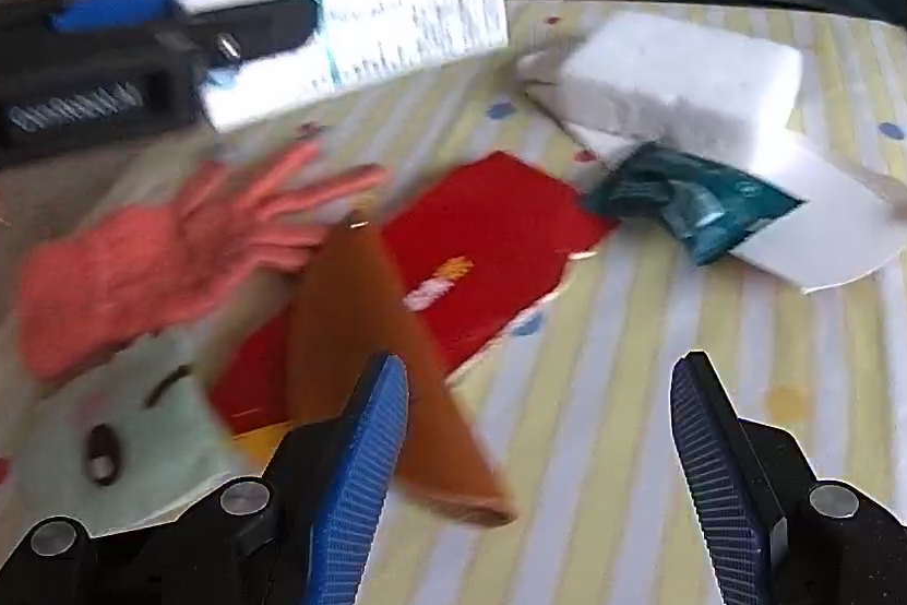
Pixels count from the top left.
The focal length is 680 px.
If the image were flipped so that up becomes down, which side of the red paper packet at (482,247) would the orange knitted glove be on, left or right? Left
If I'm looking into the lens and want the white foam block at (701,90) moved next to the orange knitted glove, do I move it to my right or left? Right
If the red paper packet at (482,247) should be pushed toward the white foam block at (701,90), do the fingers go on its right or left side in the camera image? Left
